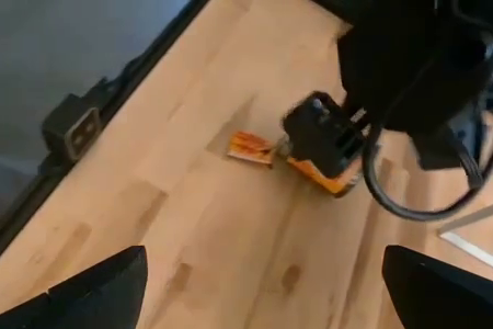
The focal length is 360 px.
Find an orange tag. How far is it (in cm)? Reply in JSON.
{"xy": [250, 148], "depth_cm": 42.2}
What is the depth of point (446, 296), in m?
0.080
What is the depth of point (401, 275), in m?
0.097
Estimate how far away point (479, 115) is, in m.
0.245
